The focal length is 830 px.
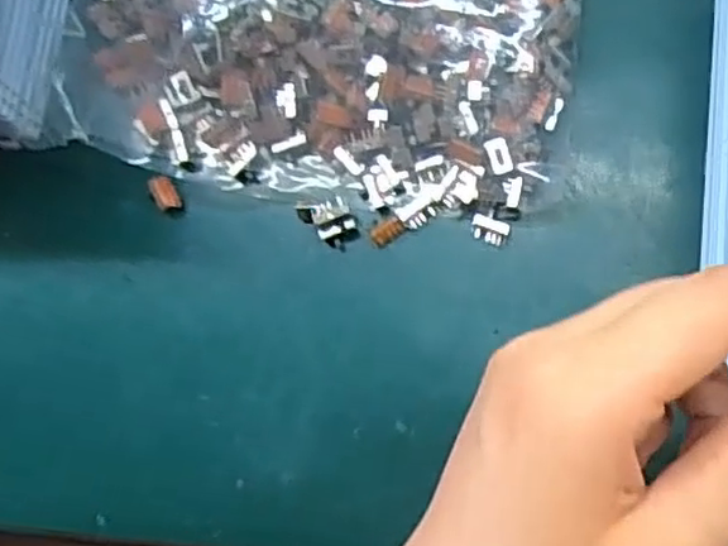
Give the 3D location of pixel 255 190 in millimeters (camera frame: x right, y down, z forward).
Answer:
(-37, -31, 325)

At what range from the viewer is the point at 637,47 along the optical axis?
30.1 cm

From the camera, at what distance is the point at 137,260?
0.328m

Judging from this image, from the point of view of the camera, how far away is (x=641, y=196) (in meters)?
0.294

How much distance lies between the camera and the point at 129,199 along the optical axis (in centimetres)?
32.8

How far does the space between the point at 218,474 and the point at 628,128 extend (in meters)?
0.191

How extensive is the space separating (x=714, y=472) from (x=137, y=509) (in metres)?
0.211

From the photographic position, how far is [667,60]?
0.976 feet

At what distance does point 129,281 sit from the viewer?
0.328 metres

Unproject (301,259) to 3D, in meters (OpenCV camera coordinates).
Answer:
(-0.020, -0.005, 0.319)

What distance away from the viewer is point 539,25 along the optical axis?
28.5 centimetres

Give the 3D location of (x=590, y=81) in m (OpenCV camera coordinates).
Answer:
(0.086, -0.073, 0.304)

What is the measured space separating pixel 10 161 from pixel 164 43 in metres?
0.067

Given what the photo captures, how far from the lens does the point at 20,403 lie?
12.99 inches

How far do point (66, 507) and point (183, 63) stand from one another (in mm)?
160

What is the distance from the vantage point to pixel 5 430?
0.329m

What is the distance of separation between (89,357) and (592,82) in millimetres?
208

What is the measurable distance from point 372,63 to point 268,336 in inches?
4.13
